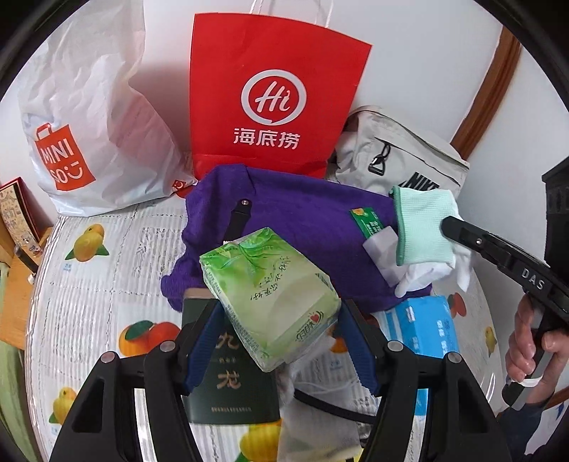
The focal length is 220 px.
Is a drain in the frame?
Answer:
Nope.
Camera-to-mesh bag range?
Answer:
Not in view.
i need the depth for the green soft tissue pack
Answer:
4.3 in.
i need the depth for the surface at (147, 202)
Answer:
11.5 in.
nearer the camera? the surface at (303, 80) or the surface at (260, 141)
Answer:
The surface at (303, 80).
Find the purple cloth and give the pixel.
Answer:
(302, 213)
